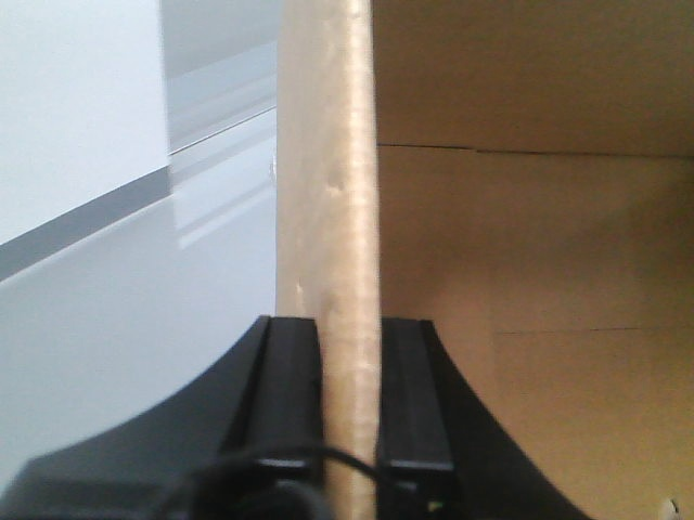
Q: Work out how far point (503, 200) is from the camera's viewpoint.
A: Around 36.7 cm.
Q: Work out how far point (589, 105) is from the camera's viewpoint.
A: Around 31.8 cm.
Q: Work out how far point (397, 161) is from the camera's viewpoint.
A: Around 35.3 cm.
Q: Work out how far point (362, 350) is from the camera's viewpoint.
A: Around 9.1 cm.
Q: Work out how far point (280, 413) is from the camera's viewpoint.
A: Around 8.2 cm.
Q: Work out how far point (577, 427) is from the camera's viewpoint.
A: Around 33.5 cm.
